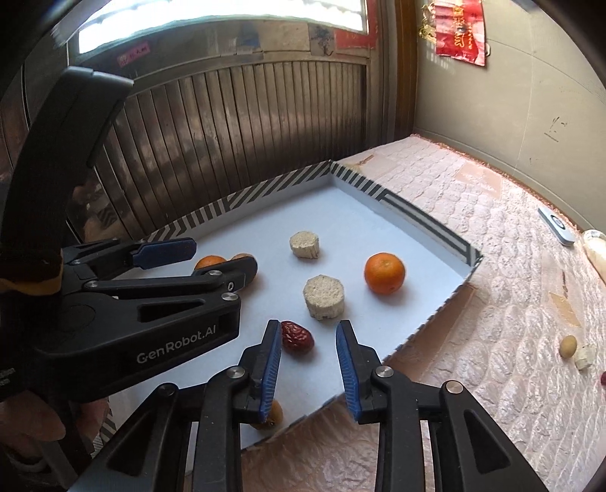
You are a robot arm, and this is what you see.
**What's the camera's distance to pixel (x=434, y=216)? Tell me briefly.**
The z-distance from the camera to pixel (x=434, y=216) is 10.1 inches.

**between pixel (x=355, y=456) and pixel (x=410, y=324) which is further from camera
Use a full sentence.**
Of pixel (x=355, y=456) and pixel (x=410, y=324), the one with the larger depth is pixel (x=410, y=324).

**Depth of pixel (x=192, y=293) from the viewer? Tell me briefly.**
The photo places pixel (x=192, y=293) at a depth of 3.8 inches.

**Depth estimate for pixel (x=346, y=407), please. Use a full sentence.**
Seen from the camera, pixel (x=346, y=407) lies at a depth of 5.1 inches.

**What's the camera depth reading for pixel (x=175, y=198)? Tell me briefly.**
The distance between the lens and pixel (x=175, y=198) is 12.8 inches.

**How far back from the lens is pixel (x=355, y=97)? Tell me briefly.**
Pixel (x=355, y=97) has a depth from the camera of 18.5 inches.

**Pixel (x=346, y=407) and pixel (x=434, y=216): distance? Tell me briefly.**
The distance separating pixel (x=346, y=407) and pixel (x=434, y=216) is roughly 9.5 inches.

